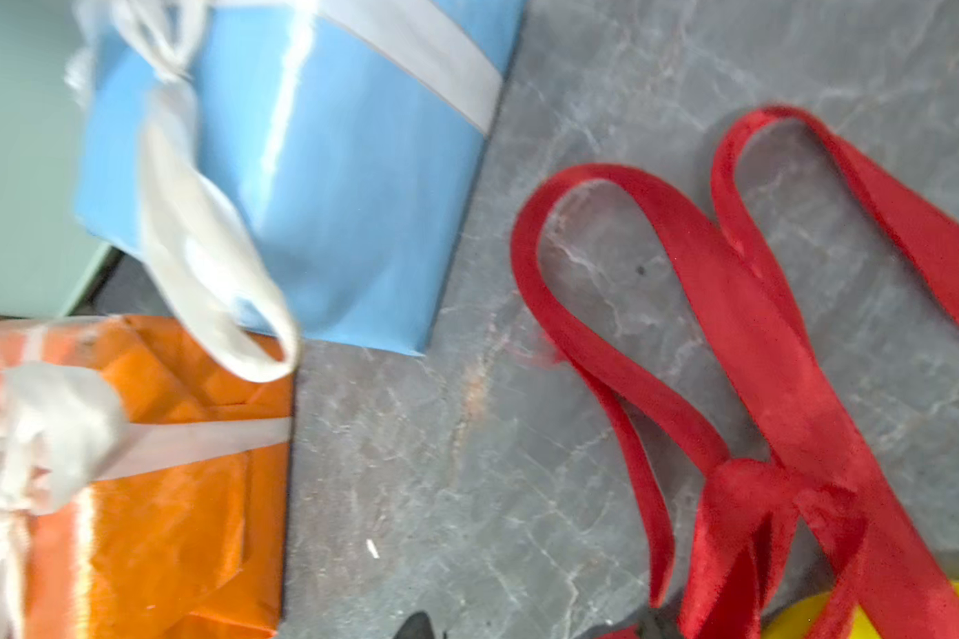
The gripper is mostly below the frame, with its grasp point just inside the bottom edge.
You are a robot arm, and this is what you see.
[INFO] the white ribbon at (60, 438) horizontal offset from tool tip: Left 14 cm.
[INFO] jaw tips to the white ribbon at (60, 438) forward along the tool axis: 5 cm.
